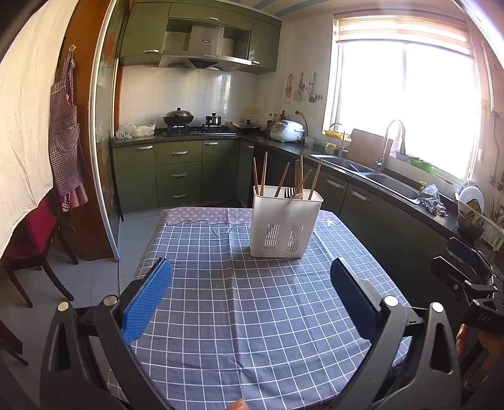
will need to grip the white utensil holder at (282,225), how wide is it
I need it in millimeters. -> 137 mm
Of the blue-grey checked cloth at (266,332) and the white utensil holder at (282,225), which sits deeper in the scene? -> the white utensil holder
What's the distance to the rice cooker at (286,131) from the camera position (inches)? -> 66.7 in
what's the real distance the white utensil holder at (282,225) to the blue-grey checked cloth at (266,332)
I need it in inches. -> 8.5 in
